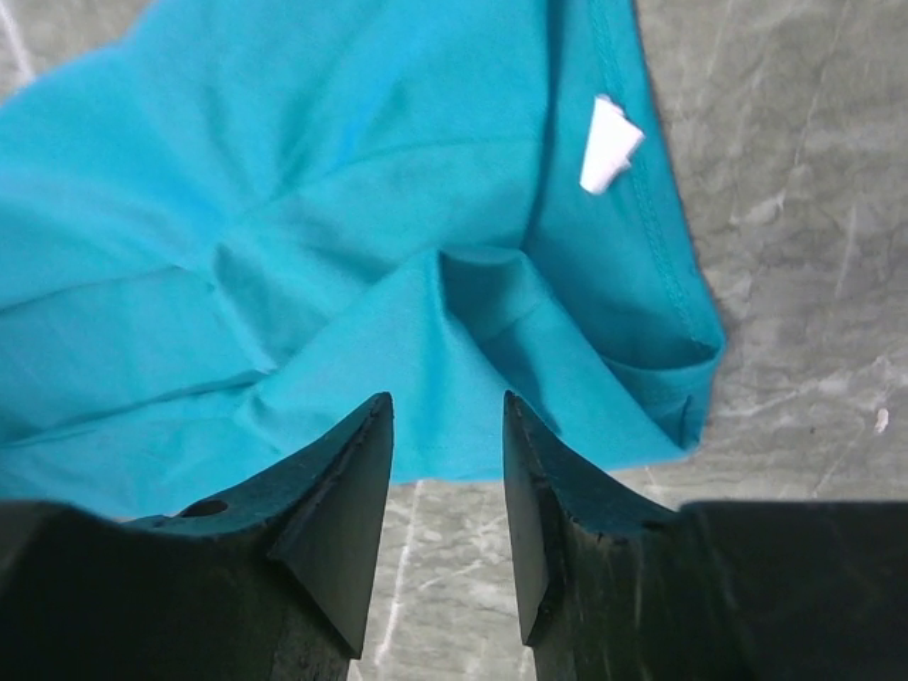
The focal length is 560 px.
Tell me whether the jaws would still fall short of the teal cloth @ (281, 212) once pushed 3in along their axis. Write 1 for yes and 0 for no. 1
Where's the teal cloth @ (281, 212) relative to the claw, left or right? With respect to the fingers, the teal cloth @ (281, 212) is located on the left.
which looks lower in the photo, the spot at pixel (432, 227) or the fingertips In the photo, the fingertips appear lower than the spot at pixel (432, 227).
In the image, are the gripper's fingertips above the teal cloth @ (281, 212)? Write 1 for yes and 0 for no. 0.
